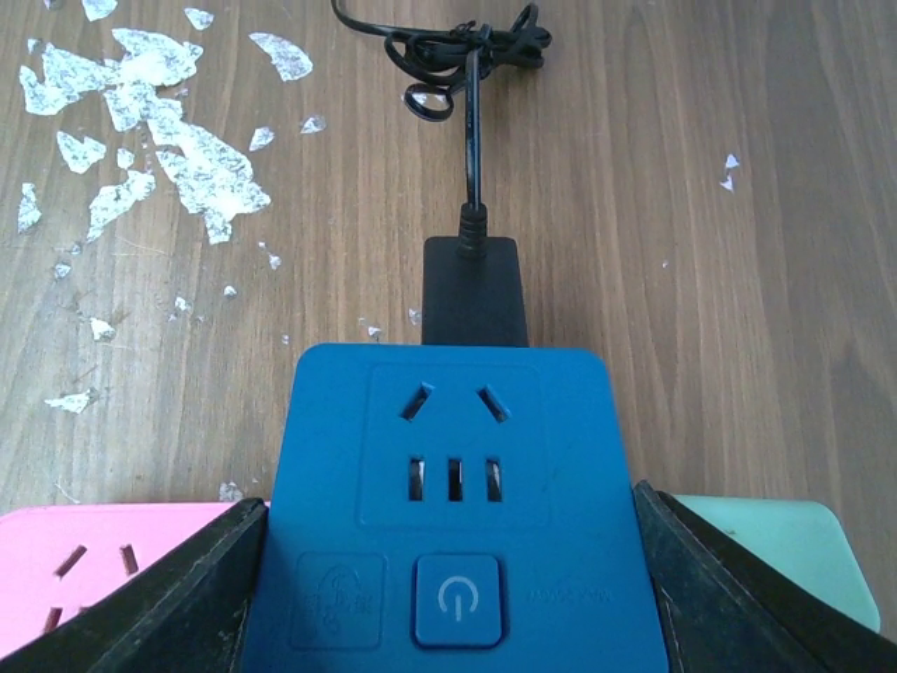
Q1. For someone facing the lens head-on, which arm, right or left, would have to reach across their body to touch the white strip at (290, 62)?
A1. left

Q2. A robot computes the horizontal offset from the white strip at (290, 62) to the pink power strip at (66, 557) in image pixels, with x increasing rightward. Is that offset negative or positive?
A2. negative

Q3. For a person standing where the camera is and facing the same way, which hand, left or right, is nearer to the pink power strip at (66, 557)?
A3. left

